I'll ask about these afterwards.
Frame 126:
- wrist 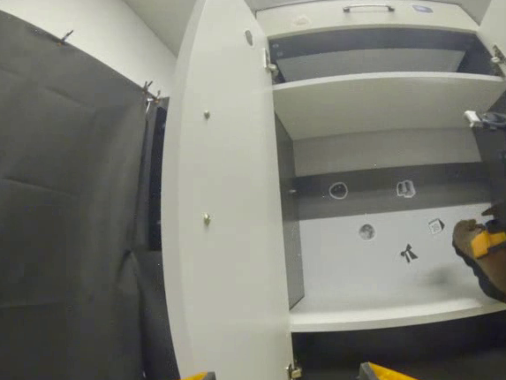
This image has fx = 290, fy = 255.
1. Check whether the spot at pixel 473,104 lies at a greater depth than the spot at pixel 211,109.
Yes
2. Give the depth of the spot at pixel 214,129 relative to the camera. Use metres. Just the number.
0.251
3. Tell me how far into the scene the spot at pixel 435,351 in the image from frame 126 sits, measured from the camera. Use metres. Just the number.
0.428
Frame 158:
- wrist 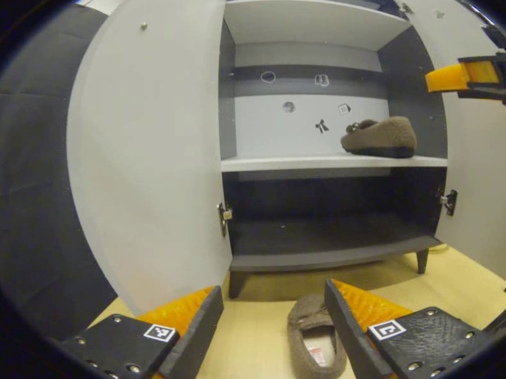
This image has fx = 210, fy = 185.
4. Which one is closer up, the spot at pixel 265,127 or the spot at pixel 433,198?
spot at pixel 433,198
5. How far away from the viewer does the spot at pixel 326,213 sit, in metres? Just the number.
0.552
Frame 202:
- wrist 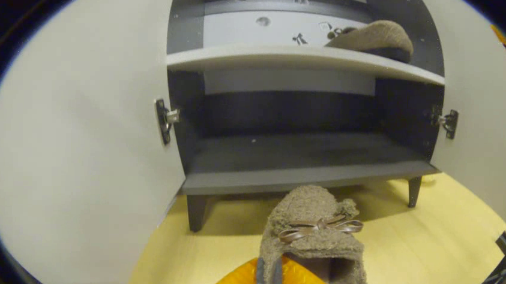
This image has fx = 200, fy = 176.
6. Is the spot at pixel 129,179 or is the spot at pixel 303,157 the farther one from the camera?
spot at pixel 303,157
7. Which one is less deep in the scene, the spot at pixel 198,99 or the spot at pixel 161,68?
spot at pixel 161,68
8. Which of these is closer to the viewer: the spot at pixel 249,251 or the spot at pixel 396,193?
spot at pixel 249,251
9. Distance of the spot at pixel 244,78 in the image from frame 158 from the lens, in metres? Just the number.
0.510
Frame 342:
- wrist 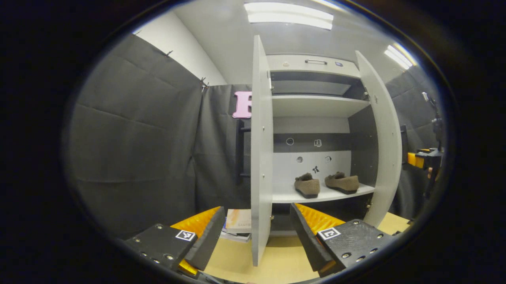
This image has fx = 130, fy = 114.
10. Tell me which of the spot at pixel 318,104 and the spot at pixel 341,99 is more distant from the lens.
spot at pixel 318,104
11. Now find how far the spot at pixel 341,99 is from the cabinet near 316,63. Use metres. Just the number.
0.233
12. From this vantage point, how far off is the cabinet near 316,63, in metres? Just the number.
0.430
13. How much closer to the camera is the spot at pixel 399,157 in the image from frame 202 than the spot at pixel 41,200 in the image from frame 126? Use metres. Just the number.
0.403
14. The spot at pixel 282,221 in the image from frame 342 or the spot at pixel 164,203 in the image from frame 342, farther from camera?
spot at pixel 164,203 in the image from frame 342
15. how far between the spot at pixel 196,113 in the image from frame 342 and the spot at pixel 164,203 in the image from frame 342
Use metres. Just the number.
0.917
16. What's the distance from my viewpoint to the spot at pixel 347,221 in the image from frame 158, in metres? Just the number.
0.490
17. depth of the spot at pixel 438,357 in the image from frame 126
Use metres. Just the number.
0.419
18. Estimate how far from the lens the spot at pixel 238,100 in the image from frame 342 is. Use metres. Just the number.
1.133
